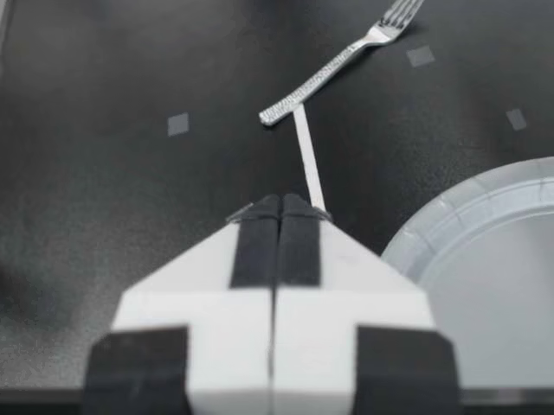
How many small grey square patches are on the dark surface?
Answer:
Three
Guess how far the fork at column 338, row 65 is from the lens. No need to be exact. Don't use digits.
Answer:
forty-six centimetres
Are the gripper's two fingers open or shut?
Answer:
Shut
Kindly provide the distance between the plate at column 449, row 226 and the spot at pixel column 508, row 343. No need to be exact. Don't use digits.
Answer:
eight centimetres
Which has more distance from the camera: the plate at column 449, row 226 or the spot at pixel column 145, row 267?
Answer:
the spot at pixel column 145, row 267
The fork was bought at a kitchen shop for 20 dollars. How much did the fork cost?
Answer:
The fork cost 20 dollars.
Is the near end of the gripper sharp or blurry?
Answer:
Blurry
